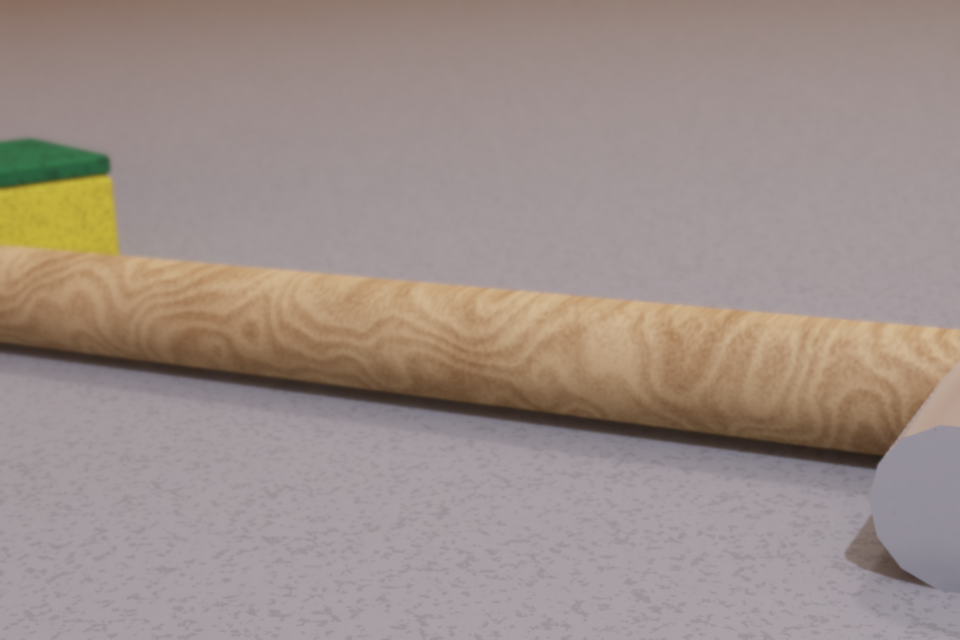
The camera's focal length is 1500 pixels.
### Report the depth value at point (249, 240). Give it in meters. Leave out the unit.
0.508

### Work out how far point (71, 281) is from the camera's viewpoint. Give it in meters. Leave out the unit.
0.360

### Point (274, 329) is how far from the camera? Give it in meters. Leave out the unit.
0.331

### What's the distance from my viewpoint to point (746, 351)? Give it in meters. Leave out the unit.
0.283

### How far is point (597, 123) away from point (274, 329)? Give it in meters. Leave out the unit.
0.462

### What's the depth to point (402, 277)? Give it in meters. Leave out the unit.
0.446

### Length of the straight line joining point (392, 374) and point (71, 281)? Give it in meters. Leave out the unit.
0.092

